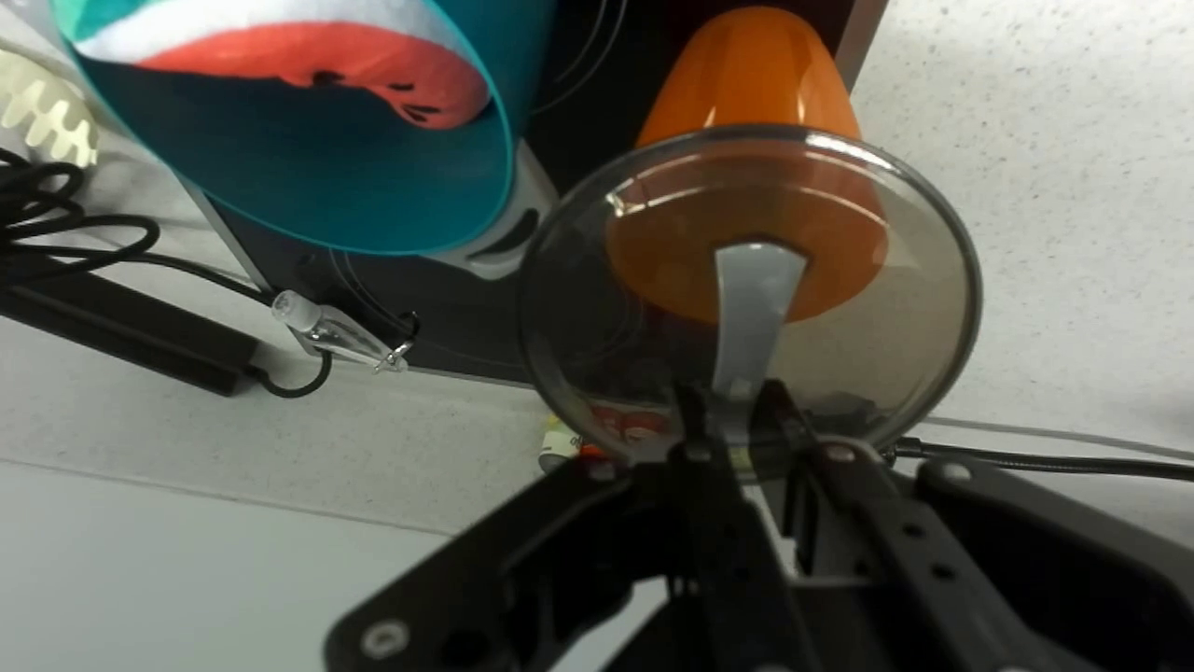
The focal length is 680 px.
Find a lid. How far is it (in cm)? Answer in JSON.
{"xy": [756, 244], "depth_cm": 13.2}
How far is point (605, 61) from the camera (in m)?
0.243
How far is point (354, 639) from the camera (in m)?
0.084
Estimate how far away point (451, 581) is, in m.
0.093
